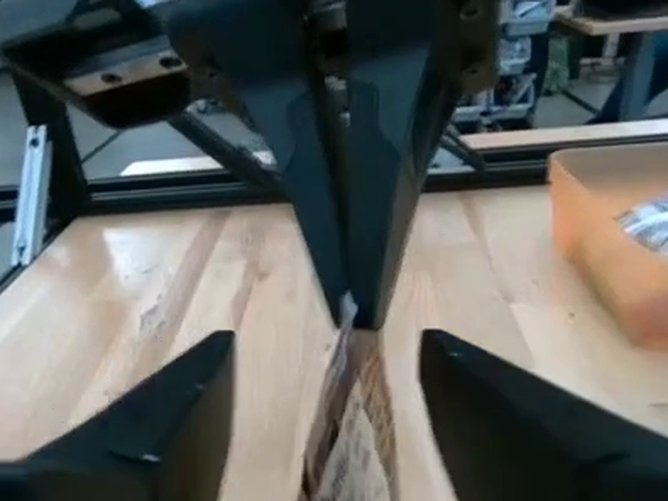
the surface at <257, 49> observed depth: 4.7 inches
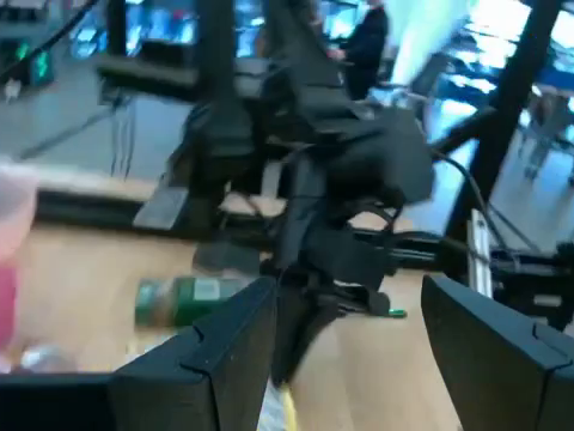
the surface at <319, 127> observed depth: 12.1 inches
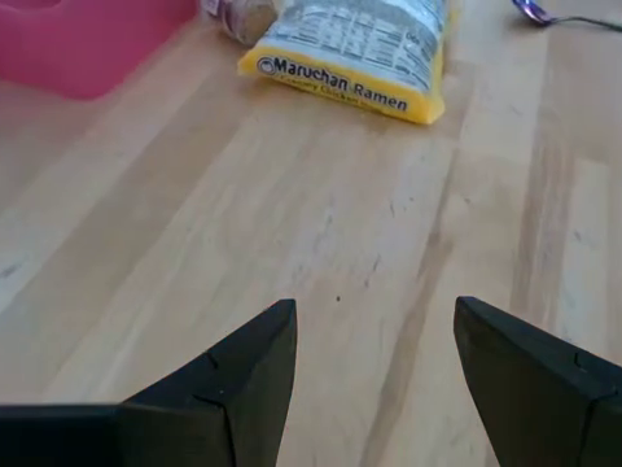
the surface at <468, 151> observed depth: 10.5 inches
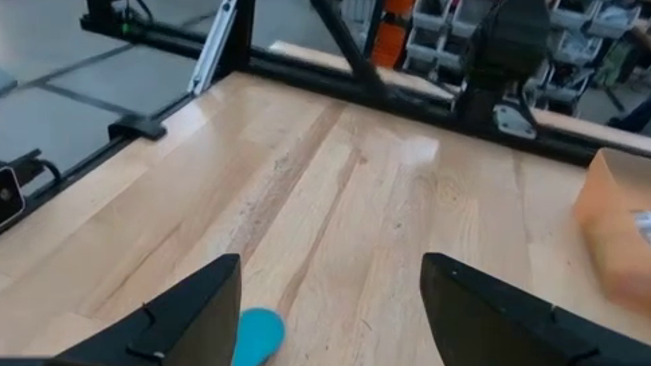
the surface at <508, 154> observed depth: 23.6 inches
